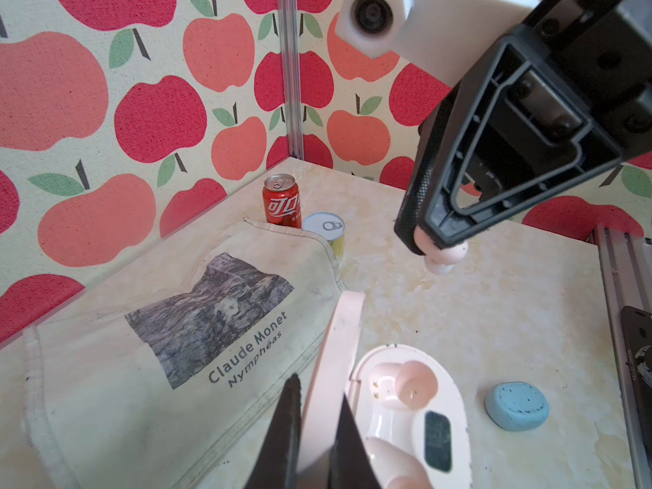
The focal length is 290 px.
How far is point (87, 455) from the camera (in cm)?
23.7
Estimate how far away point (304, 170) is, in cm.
79.1
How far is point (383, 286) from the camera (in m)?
0.472
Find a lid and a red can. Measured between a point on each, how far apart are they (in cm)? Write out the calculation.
Lid: at (322, 223), depth ≈ 50.2 cm
Red can: at (281, 198), depth ≈ 48.7 cm
Gap in the image plane ≈ 7.9 cm
Depth gap = 50.2 − 48.7 = 1.5 cm
Total distance = √(gap in the image plane² + depth gap²) = √(7.9² + 1.5²) = 8.0 cm
